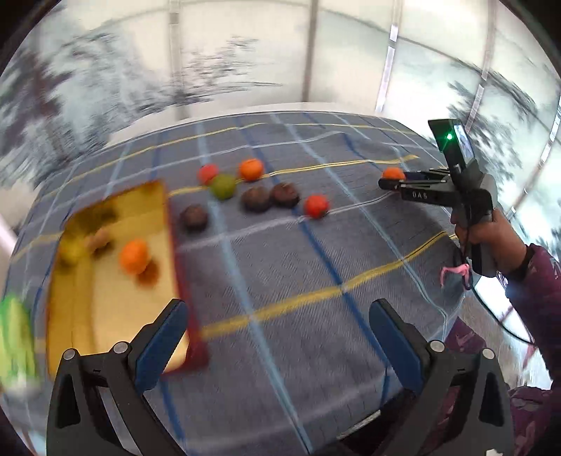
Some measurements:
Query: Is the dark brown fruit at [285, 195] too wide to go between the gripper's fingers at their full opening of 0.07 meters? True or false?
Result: false
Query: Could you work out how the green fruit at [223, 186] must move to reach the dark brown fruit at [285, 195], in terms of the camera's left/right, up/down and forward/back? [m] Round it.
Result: right 0.08, down 0.01, forward 0.00
